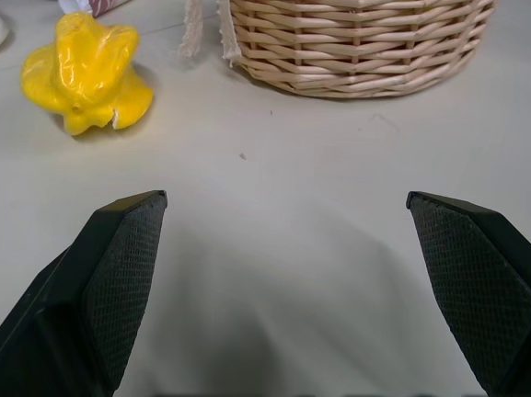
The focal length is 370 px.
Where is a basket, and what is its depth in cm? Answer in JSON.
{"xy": [333, 27], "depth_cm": 20.2}
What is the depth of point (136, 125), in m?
0.222
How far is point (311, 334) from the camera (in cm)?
12.2
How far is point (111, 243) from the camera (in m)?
0.069
